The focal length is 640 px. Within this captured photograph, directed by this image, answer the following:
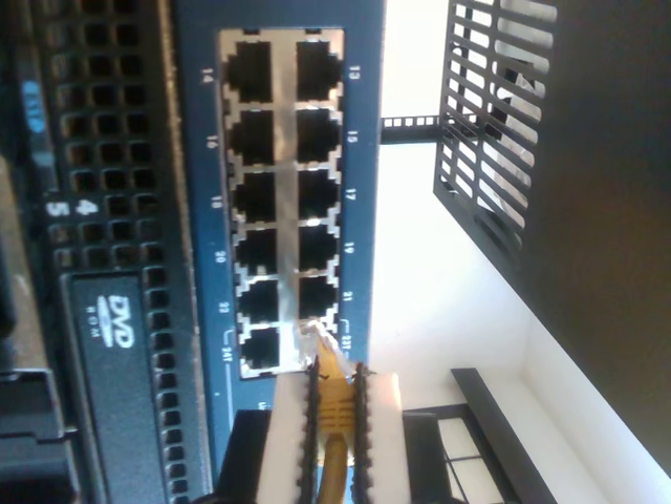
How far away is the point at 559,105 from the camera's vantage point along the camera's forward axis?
0.371m

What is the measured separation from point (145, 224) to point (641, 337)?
0.864ft

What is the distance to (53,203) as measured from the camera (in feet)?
0.423

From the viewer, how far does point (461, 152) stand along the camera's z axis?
543 mm

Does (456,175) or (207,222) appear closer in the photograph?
(207,222)

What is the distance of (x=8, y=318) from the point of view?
0.135 meters

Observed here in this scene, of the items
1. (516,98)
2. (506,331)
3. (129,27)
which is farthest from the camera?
(506,331)

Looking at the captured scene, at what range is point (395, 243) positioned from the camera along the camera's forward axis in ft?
10.873

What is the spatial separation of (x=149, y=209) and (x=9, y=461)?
2.92 inches

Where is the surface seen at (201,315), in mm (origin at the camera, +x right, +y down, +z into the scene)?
(-35, 16, 158)

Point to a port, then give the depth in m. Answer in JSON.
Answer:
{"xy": [262, 342], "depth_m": 0.167}

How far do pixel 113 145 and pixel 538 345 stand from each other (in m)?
4.361

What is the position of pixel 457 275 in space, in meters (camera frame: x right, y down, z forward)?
(0.667, 0.150, 3.722)

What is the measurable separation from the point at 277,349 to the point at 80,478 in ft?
0.193

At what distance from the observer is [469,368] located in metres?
4.468

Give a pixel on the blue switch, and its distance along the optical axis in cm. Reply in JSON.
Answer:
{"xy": [361, 159], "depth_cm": 14.9}

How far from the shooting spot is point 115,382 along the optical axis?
0.151m

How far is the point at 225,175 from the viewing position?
0.472 ft

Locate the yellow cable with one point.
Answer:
(332, 442)

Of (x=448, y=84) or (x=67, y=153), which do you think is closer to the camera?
(x=67, y=153)
